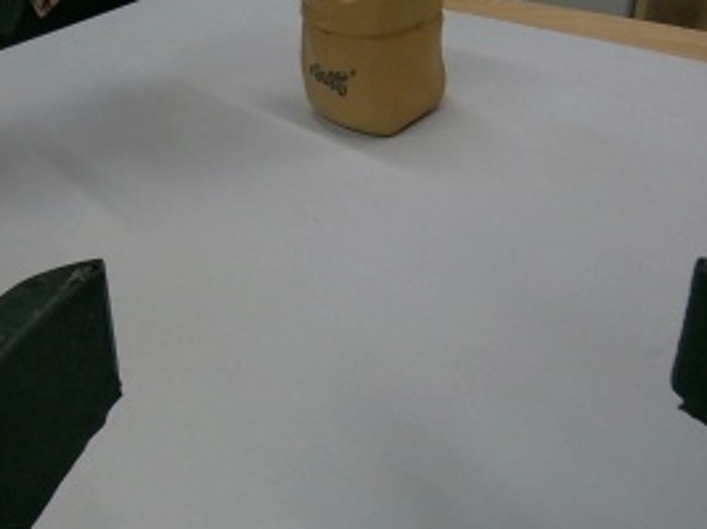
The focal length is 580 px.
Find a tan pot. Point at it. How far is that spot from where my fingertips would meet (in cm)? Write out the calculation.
Where the fingertips would meet: at (386, 273), depth ≈ 11.2 cm
Tan pot: at (374, 40), depth ≈ 28.8 cm
Ahead = object depth - fingertip depth = 28.8 - 11.2 = 17.6 cm
Right of the fingertips ≈ 0.8 cm
Down from the fingertips ≈ -10.6 cm
Distance = sqrt(ahead^2 + right^2 + down^2) = sqrt(17.6^2 + 0.8^2 + (-10.6)^2) = 20.6 cm
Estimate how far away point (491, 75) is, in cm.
36.4
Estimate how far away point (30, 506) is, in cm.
7.0
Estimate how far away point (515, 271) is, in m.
0.231
